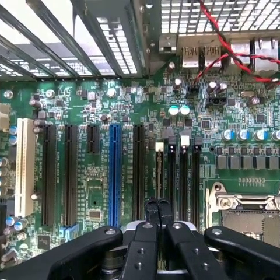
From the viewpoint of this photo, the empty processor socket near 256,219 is 189 millimeters away.
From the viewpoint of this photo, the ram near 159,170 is 172 millimeters away.
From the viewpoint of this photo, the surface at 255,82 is 197 millimeters away.
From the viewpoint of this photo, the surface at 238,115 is 197 millimeters away.
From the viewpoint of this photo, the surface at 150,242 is 91 millimeters away.
